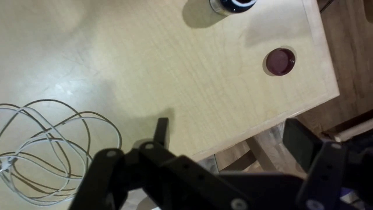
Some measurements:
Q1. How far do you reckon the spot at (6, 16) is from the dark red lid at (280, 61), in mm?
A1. approx. 384 mm

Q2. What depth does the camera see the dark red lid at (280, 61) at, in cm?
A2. approx. 32.4 cm

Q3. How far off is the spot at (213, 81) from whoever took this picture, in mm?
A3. approx. 331 mm

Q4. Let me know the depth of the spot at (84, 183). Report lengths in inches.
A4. approx. 3.4 in

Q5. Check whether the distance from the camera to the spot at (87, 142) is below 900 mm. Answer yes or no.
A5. yes

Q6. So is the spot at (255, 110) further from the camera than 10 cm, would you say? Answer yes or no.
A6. yes

